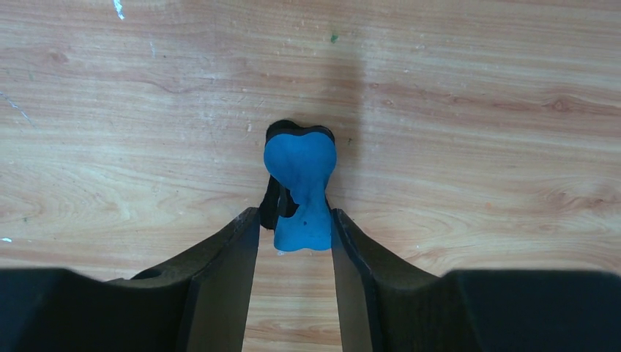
What's the range from the camera to the eraser at pixel (300, 183)?
(a) 157mm (b) 333mm
a
I'd like to know the distance between point (165, 141) and the eraser at pixel (300, 183).
(a) 24mm (b) 84mm (c) 44mm (d) 13mm
b
How much distance separates the camera from point (236, 172)?
(a) 186mm (b) 123mm
a
Need depth of point (165, 141) from the camera.
(a) 65mm (b) 179mm (c) 108mm
b
Could you tell me how far apart point (263, 97) and point (359, 41) really are?
(a) 102mm (b) 56mm (c) 188mm
b
